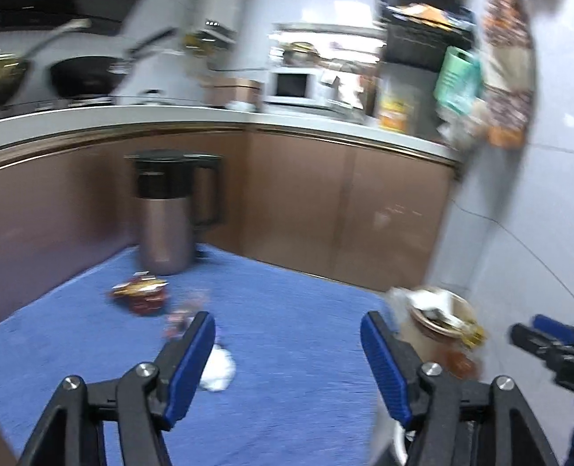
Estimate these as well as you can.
- sensor-to-surface at (331, 180) distance: 111.1 cm
- viewer distance to the brown cabinets located at (336, 193): 112.1 cm
- the red wrapper located at (139, 295) camera depth: 38.8 cm
- the table located at (292, 370) distance from the red wrapper located at (139, 295): 26.7 cm
- camera-nearest of the table located at (292, 370) and the pot located at (168, 211): the table
